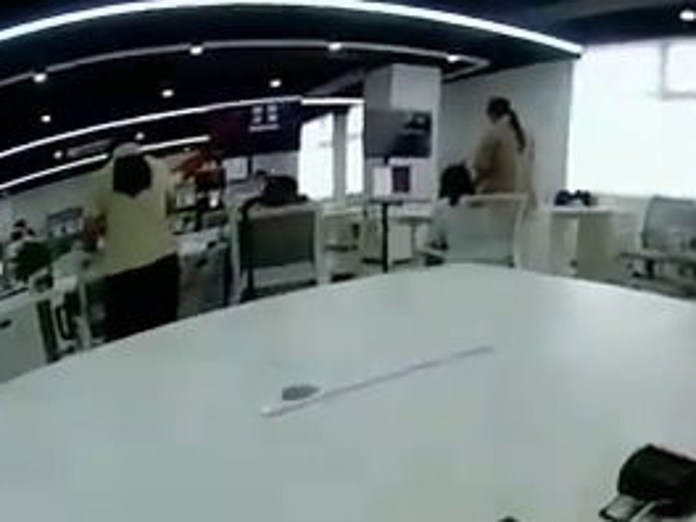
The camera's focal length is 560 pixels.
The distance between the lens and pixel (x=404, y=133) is 5.47 meters.
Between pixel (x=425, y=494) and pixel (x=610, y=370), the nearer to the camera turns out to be pixel (x=425, y=494).
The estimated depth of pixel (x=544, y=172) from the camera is 5.62 meters.
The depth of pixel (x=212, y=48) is 5.55 meters.
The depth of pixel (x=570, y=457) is 0.37 meters.
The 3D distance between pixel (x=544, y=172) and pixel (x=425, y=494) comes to 5.73 meters.
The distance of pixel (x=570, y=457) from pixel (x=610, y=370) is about 0.21 meters.
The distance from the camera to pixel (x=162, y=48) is 5.24 meters.
